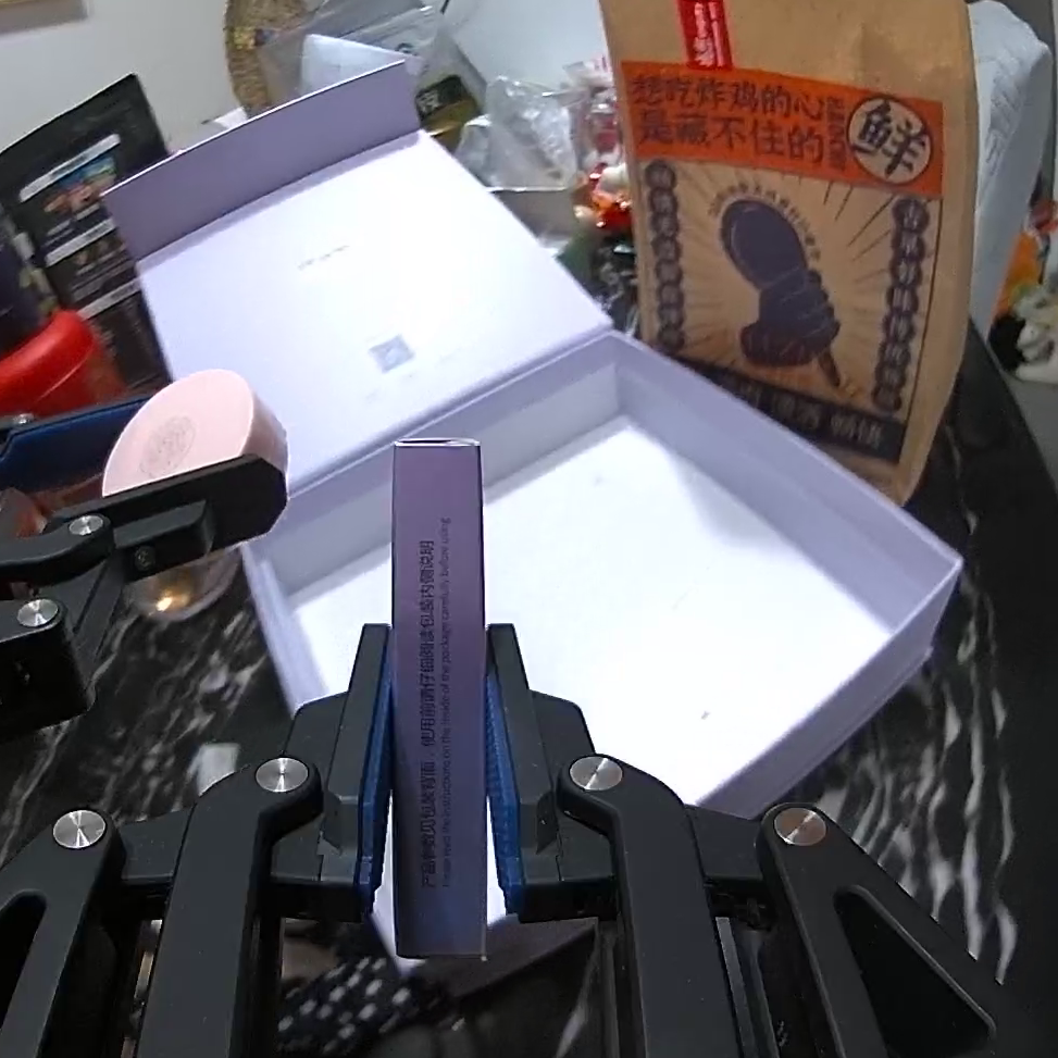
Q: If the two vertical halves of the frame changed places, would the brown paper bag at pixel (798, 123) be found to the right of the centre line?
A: No.
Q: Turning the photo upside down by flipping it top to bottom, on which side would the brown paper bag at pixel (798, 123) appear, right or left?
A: Right.
